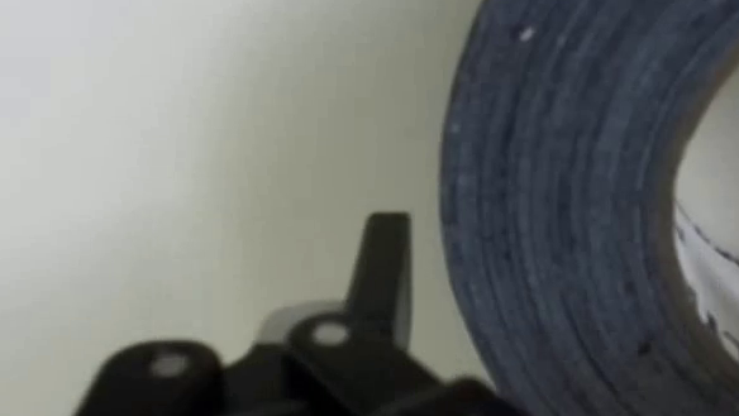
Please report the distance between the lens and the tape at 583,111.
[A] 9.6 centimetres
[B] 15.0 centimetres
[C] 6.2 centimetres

B

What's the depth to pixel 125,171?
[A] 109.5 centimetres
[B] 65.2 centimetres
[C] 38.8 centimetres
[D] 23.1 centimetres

D

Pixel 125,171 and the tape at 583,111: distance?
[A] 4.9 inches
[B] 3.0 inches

A

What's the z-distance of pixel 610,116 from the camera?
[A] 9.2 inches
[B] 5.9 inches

B

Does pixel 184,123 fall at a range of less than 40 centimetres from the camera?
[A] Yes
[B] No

A

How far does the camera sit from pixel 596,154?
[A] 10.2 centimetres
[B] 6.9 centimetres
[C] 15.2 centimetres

C

